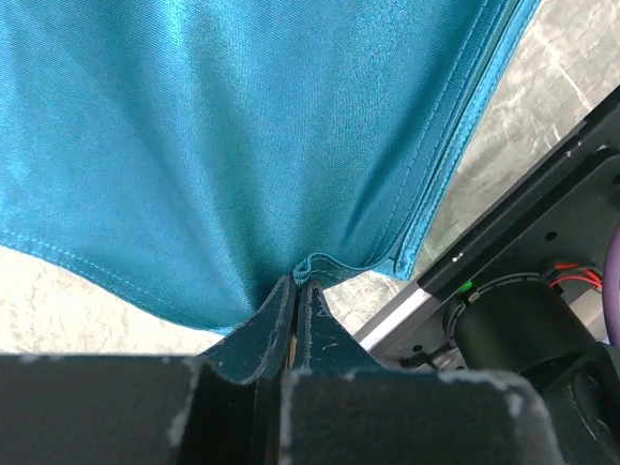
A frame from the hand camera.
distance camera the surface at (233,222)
17.8 cm.
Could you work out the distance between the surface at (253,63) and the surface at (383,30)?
5.1 cm.
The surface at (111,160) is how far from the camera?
17.6 cm.
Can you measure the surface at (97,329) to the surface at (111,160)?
11.4 cm.
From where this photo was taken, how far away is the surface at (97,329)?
24.1 cm.
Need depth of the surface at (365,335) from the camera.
26.1 cm.
